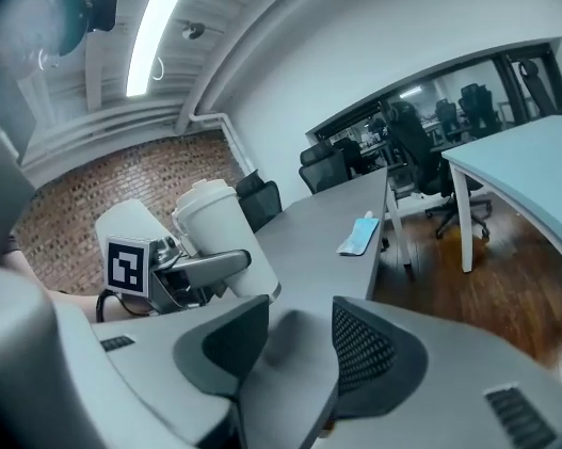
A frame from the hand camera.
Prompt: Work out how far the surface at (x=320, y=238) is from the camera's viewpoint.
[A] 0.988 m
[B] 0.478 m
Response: B

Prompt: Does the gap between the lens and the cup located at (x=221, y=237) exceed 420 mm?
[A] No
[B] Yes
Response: A

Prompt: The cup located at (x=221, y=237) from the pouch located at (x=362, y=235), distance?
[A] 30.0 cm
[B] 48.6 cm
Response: A

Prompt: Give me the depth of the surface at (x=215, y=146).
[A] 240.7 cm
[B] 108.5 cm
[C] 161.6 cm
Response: A

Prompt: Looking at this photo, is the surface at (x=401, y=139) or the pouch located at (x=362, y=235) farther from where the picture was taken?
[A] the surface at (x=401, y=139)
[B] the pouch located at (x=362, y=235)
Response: A

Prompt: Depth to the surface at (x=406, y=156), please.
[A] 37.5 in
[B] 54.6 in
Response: B

